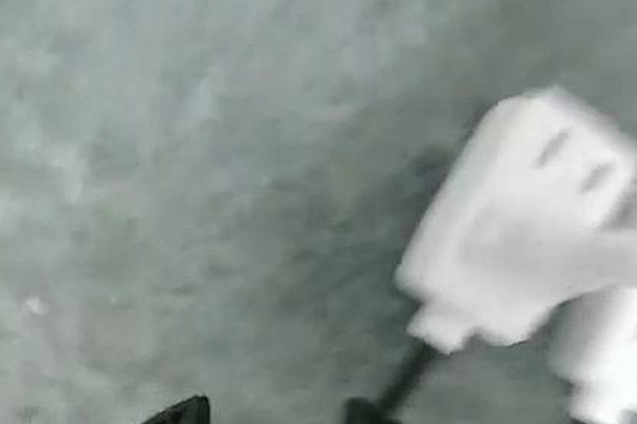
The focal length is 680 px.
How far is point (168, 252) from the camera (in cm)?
15.8
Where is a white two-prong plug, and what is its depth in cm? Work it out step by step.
Location: (516, 237)
Edges: (442, 186), (609, 283)
Apparent size = sqrt((609 - 442)^2 + (283 - 186)^2) = 193 px
Real size ≈ 4.1 cm
Distance = focal length * real size / apparent size = 680 * 4.1 / 193 = 14.4 cm
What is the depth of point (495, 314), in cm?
15.1
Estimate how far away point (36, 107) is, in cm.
15.2
